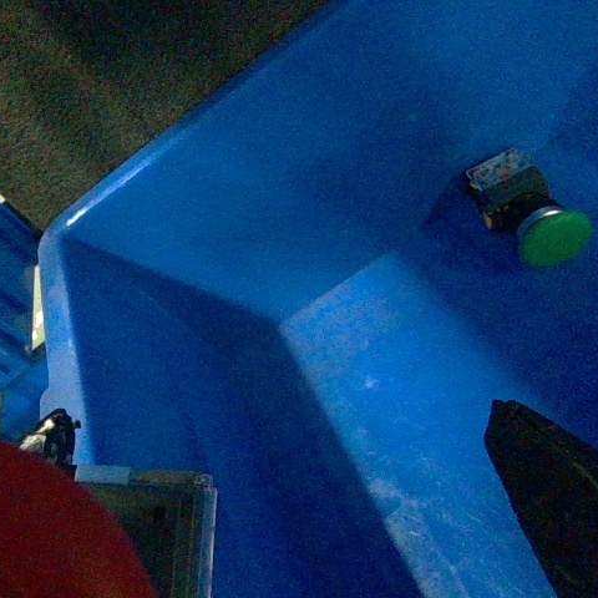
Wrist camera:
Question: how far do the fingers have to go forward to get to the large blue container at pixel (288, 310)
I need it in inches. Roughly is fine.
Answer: 9

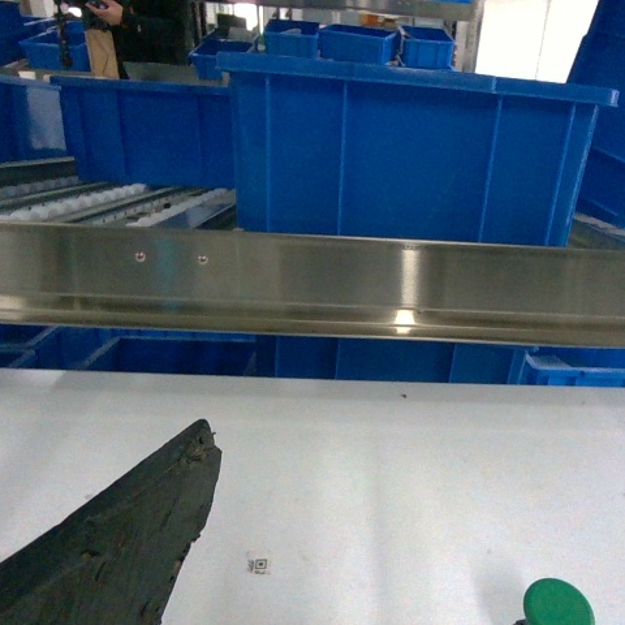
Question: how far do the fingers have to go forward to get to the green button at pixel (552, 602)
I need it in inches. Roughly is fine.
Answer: 4

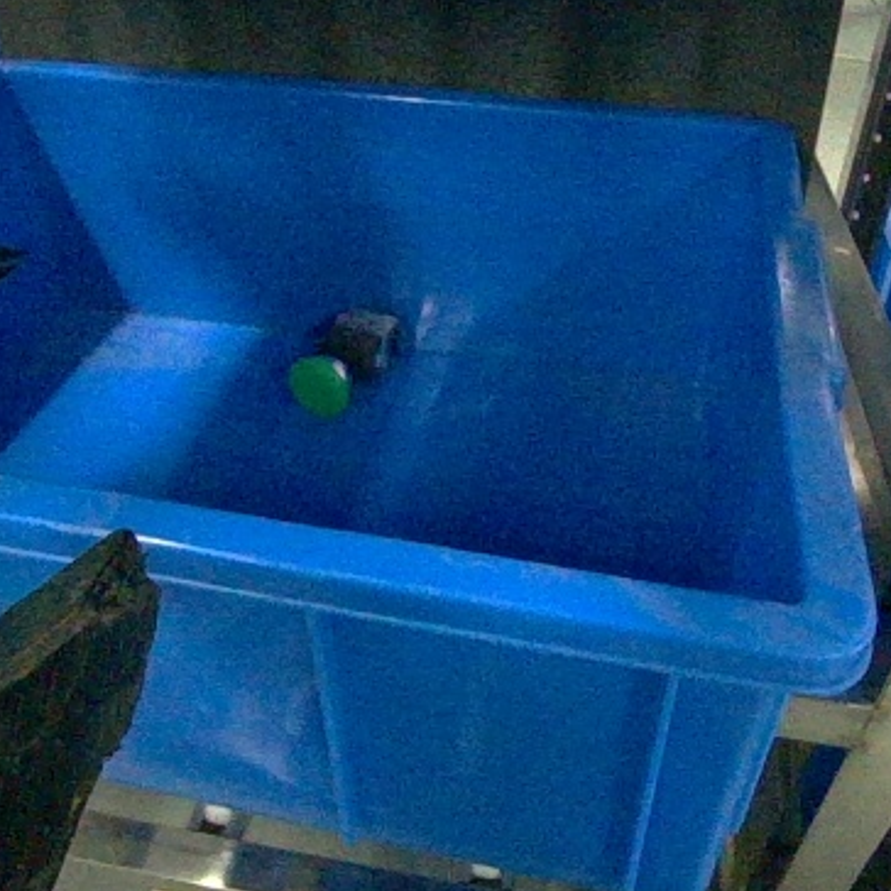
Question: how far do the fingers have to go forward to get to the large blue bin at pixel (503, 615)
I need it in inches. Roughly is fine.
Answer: 4

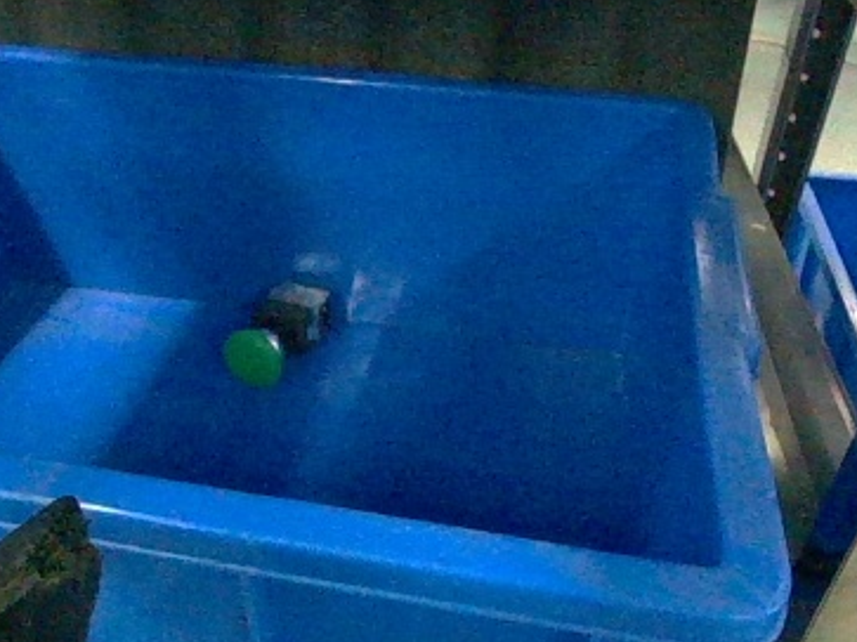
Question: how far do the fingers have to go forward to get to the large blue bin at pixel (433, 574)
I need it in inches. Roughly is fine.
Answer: 4

